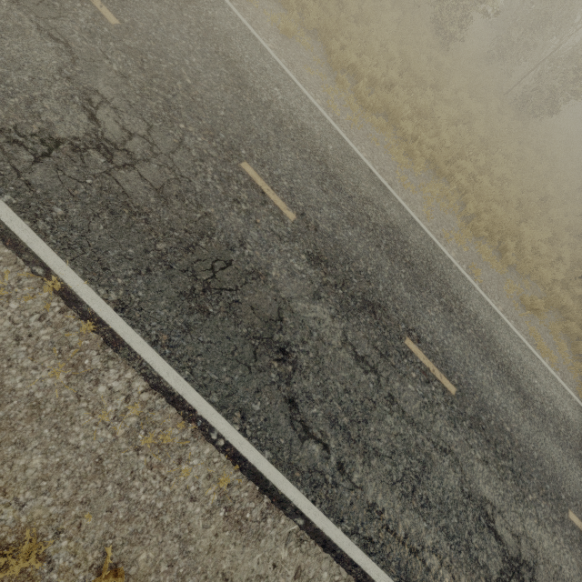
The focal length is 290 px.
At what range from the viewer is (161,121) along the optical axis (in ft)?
17.3

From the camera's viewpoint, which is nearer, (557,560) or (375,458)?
(375,458)

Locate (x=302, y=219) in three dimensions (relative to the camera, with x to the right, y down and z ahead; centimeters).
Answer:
(24, -148, 604)

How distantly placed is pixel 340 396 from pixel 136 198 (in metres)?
4.70

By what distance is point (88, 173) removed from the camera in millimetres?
4426

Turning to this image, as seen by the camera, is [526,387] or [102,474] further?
[526,387]

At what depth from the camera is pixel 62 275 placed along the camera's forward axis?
389 cm

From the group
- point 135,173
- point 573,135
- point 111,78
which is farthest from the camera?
point 573,135

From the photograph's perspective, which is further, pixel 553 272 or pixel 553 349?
pixel 553 272

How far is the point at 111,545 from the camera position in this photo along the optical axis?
10.3 feet

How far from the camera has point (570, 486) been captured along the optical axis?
23.3 feet

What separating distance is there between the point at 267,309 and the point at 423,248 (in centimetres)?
505

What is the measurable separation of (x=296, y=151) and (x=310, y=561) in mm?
7554

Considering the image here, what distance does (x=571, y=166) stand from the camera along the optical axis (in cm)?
1814

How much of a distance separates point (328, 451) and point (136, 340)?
340cm

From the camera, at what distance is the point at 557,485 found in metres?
6.90

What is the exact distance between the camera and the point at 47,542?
10.3ft

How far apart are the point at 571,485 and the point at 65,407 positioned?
35.5 feet

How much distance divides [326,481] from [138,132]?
6536mm

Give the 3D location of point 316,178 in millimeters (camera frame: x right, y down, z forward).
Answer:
(597, -2588, 6707)

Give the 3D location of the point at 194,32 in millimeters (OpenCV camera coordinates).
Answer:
(-2165, -5782, 6504)

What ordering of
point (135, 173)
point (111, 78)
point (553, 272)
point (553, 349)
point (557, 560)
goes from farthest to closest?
point (553, 272), point (553, 349), point (557, 560), point (111, 78), point (135, 173)

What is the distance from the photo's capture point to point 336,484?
15.0 ft
